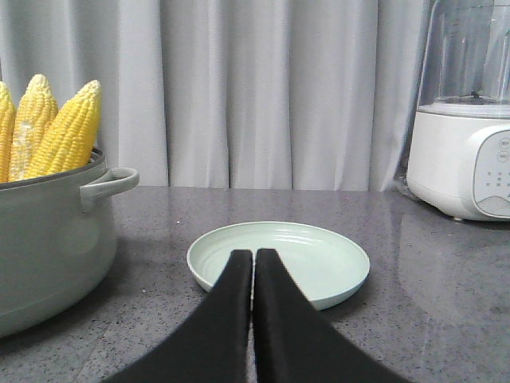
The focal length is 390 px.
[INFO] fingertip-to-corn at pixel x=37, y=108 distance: 41.7 centimetres
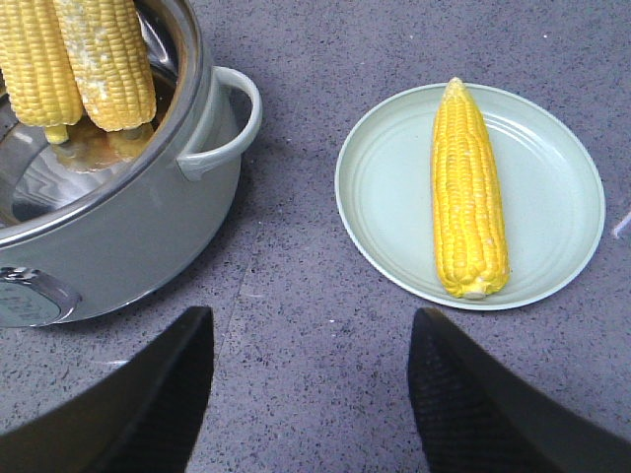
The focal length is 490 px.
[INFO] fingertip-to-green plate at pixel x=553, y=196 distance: 32.0 centimetres
